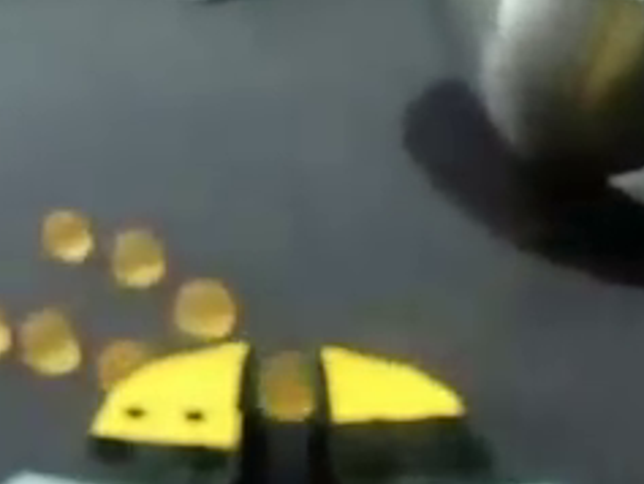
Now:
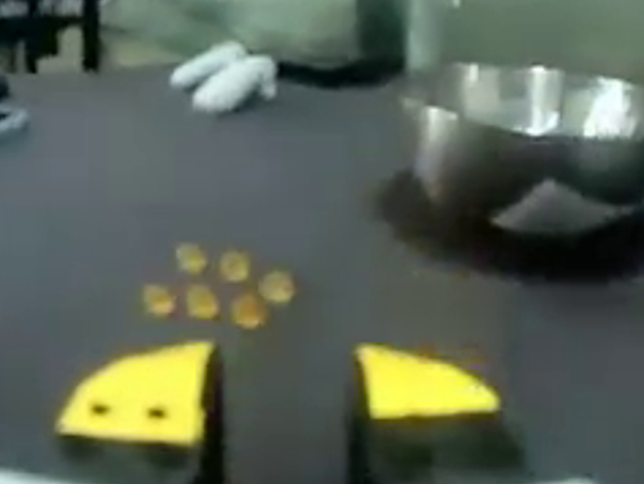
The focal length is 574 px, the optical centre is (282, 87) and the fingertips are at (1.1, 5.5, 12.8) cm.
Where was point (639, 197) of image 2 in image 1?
out of view
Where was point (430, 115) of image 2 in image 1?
out of view
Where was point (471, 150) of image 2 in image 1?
[586, 47]
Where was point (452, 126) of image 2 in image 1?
out of view
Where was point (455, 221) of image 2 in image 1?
[523, 168]
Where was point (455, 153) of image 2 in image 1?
[550, 47]
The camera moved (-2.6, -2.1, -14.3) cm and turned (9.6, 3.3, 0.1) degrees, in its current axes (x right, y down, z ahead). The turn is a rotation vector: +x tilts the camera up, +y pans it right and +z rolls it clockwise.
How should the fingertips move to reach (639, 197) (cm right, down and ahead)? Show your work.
Same point in image 1: out of view, so can't triangulate
Depth by eye ≈ 27.5 cm
Right of the camera ≈ 20.3 cm
Down from the camera ≈ 6.2 cm
Offset = (right, down, depth) − fingertips = (20.3, 6.2, 27.5) − (1.1, 5.5, 12.8) = (19.2, 0.7, 14.7) cm
Between the fingers? no
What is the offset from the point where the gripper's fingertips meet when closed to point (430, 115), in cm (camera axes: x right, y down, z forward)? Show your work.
Same point in image 1: out of view, so can't triangulate
Depth by eye ≈ 29.5 cm
Right of the camera ≈ 7.8 cm
Down from the camera ≈ 1.5 cm
Offset = (right, down, depth) − fingertips = (7.8, 1.5, 29.5) − (1.1, 5.5, 12.8) = (6.7, -4.0, 16.7) cm
Between the fingers? no
